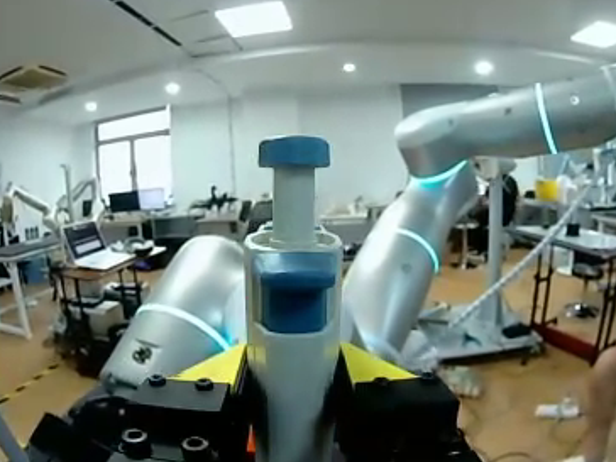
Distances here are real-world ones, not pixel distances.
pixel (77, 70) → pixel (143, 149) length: 232 centimeters
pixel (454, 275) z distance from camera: 396 centimeters
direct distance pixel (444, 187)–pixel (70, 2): 281 centimeters
